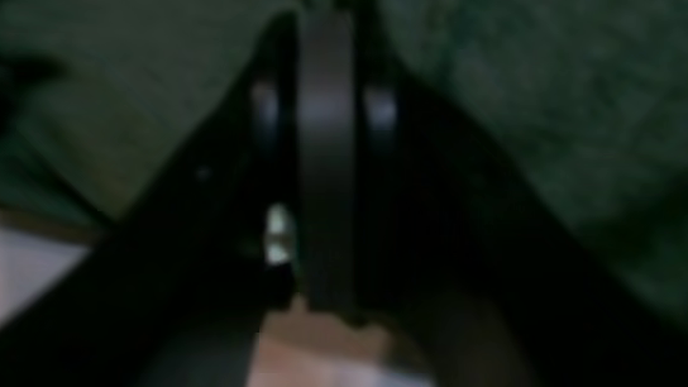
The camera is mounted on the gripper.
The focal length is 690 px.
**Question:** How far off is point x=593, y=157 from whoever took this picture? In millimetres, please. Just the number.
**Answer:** 116

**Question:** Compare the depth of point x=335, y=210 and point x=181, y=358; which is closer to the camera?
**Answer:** point x=181, y=358

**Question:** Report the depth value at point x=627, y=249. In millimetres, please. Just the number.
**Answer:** 115

